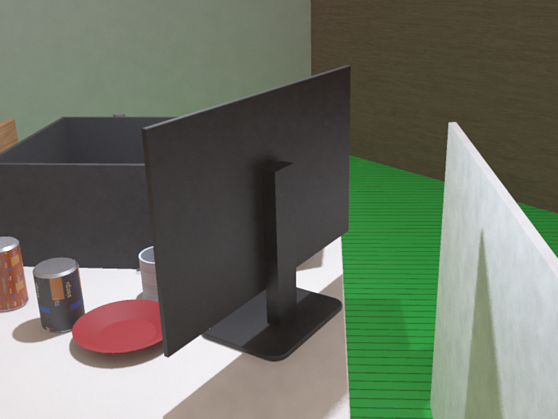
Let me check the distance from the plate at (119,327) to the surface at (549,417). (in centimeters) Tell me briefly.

It's about 69.9 centimetres.

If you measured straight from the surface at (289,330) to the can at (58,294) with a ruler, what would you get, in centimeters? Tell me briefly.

Best guess: 38.6 centimetres.

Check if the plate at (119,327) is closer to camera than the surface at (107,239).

Yes.

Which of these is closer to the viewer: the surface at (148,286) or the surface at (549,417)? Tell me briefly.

Pretty sure it's the surface at (549,417).

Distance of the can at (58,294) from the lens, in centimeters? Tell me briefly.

About 112.0 centimetres.

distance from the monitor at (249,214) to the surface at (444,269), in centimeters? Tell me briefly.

Around 102.2 centimetres.

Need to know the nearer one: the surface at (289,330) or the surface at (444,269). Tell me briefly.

the surface at (289,330)

